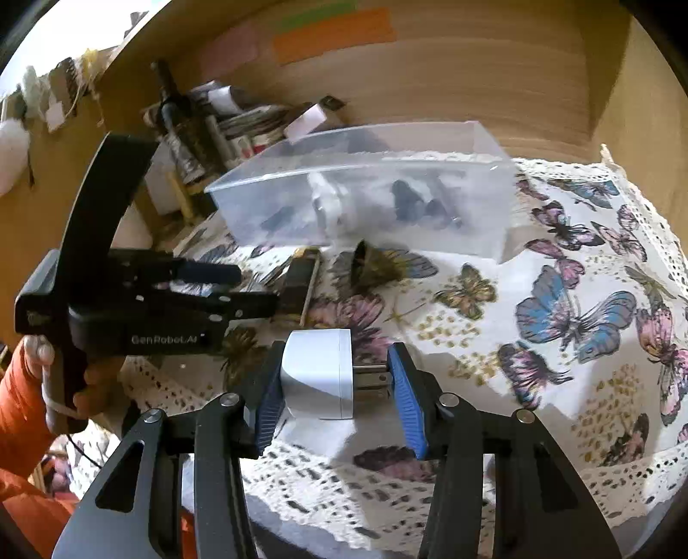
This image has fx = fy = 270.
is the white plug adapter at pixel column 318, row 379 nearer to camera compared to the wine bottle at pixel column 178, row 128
Yes.

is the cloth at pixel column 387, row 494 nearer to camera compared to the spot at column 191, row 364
Yes.

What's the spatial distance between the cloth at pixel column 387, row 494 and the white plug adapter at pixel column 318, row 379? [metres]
0.060 m.

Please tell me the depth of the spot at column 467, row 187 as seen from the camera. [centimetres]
14.6 cm.

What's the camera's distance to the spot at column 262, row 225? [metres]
0.234 m.

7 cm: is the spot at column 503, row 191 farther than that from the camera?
Yes.

